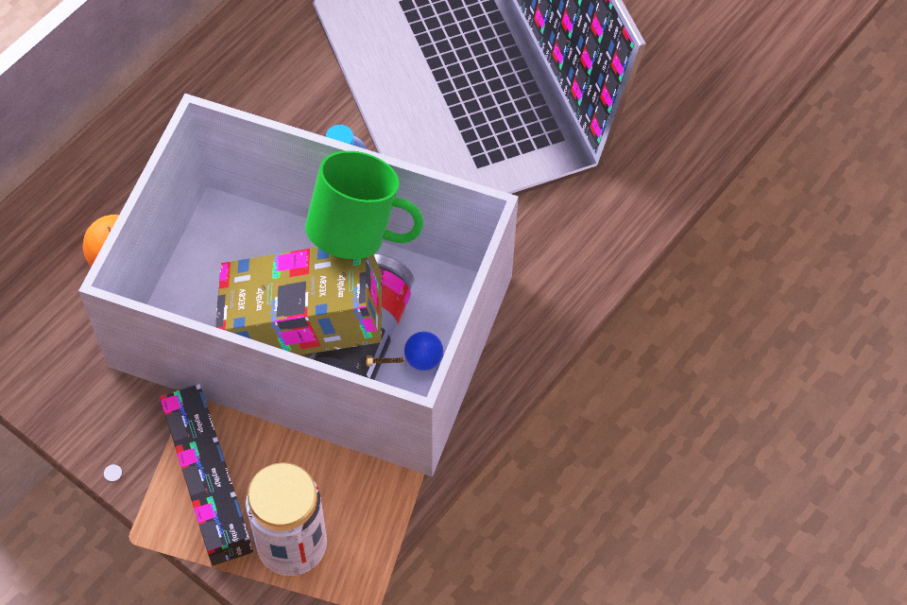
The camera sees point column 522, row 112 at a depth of 6.6 feet.
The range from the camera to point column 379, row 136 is 6.5 feet.
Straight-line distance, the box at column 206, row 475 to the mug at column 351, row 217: 1.0 feet.
